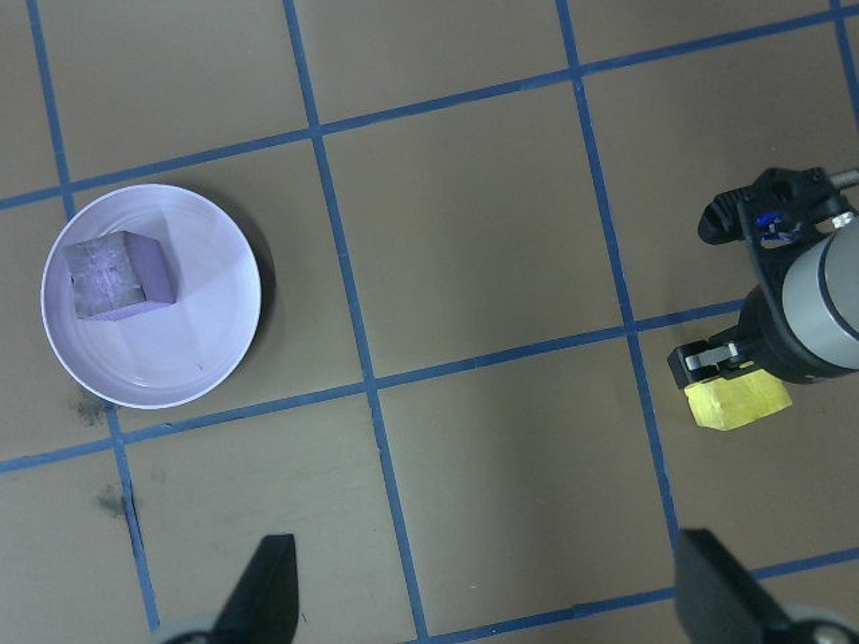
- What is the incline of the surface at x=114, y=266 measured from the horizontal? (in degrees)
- 2°.
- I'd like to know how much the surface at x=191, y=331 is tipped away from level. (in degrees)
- 1°.
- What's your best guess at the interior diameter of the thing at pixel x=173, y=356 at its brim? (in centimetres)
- 18.4 cm.
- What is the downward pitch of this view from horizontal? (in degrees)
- 87°.
